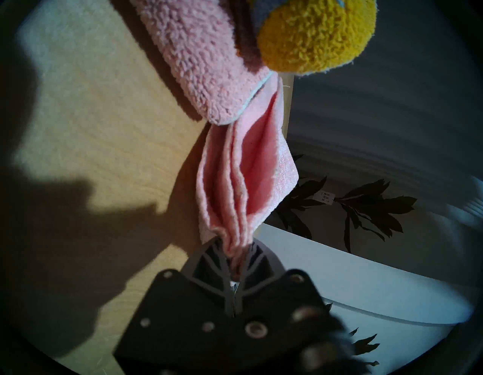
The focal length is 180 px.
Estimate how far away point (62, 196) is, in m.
0.048
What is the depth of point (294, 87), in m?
0.872
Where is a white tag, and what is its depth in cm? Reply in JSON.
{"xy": [324, 197], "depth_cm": 113.6}
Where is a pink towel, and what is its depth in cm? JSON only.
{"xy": [252, 175], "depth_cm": 13.3}
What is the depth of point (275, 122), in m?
0.135
